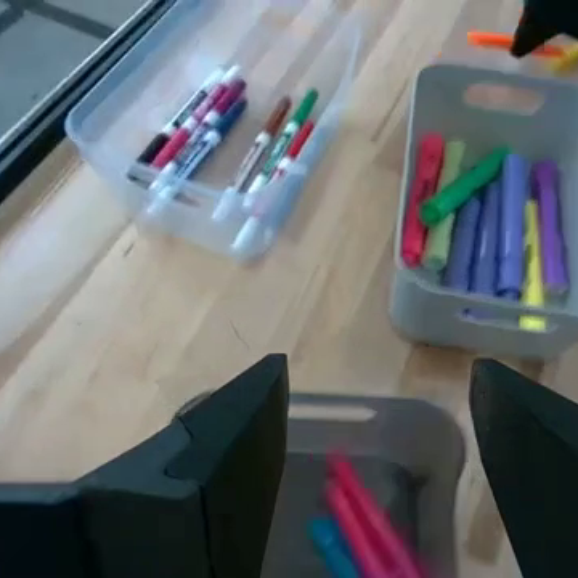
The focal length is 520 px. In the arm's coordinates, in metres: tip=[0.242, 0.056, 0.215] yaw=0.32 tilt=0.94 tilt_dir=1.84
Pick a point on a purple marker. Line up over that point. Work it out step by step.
Purple marker: pixel (548, 174)
Going straight down, the gripper lands at: (335, 545)
Offset right in the picture ~ 0.166 m
Offset up in the picture ~ 0.264 m
Picture right, in the arm's axes = (cos(yaw), sin(yaw)) = (cos(0.32), sin(0.32)) = (0.949, 0.315)
Picture up, in the arm's axes = (-sin(yaw), cos(yaw)) = (-0.315, 0.949)
Move = offset right * picture right + offset up * picture up = 0.166 * (0.949, 0.315) + 0.264 * (-0.315, 0.949) = (0.074, 0.303) m
Target = tip + move = (0.242, 0.056) + (0.074, 0.303) = (0.316, 0.359) m
Distance to move = sqrt(0.074**2 + 0.303**2) = 0.312 m
Already lined up (within 0.02 m)? 0.312 >= 0.02, so no
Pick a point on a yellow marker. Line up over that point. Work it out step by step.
Yellow marker: pixel (537, 321)
Going straight down, the gripper lands at: (335, 545)
Offset right in the picture ~ 0.114 m
Offset up in the picture ~ 0.112 m
Picture right, in the arm's axes = (cos(yaw), sin(yaw)) = (cos(0.32), sin(0.32)) = (0.949, 0.315)
Picture up, in the arm's axes = (-sin(yaw), cos(yaw)) = (-0.315, 0.949)
Move = offset right * picture right + offset up * picture up = 0.114 * (0.949, 0.315) + 0.112 * (-0.315, 0.949) = (0.073, 0.142) m
Target = tip + move = (0.242, 0.056) + (0.073, 0.142) = (0.315, 0.198) m
Distance to move = sqrt(0.073**2 + 0.142**2) = 0.160 m
Already lined up (within 0.02 m)? 0.160 >= 0.02, so no
